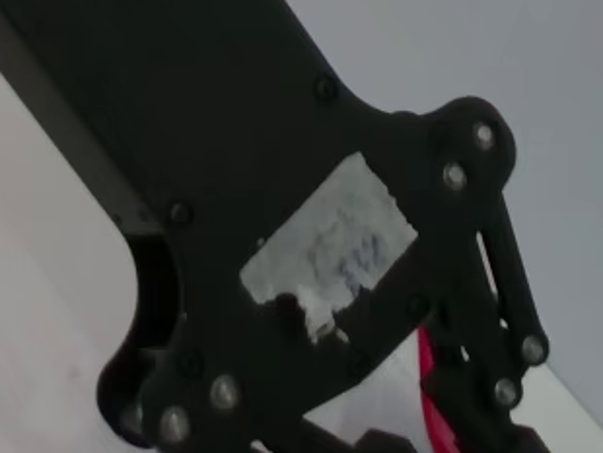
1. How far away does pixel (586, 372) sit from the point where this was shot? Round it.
Approx. 52 cm
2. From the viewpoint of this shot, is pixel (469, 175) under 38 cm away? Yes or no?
Yes
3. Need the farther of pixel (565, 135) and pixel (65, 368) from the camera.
Pixel (565, 135)
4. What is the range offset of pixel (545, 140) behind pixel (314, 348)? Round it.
Approx. 31 cm
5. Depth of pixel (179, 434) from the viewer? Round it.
Approx. 19 cm
